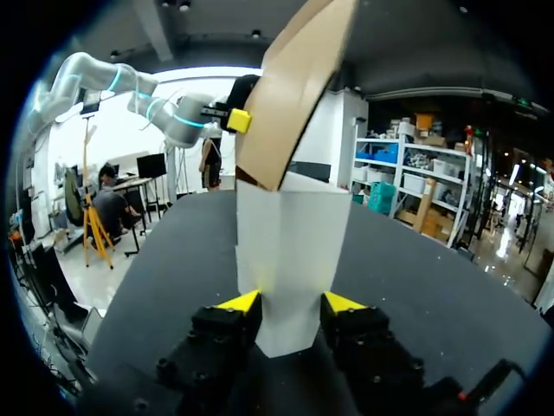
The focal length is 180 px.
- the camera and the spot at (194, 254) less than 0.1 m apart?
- nope
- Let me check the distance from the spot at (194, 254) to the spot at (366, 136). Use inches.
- 155.3 in
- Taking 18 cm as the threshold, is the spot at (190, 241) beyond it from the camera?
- yep
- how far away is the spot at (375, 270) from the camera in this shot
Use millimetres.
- 262 mm
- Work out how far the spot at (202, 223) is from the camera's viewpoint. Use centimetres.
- 39.2 cm
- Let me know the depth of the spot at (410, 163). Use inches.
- 85.3 in
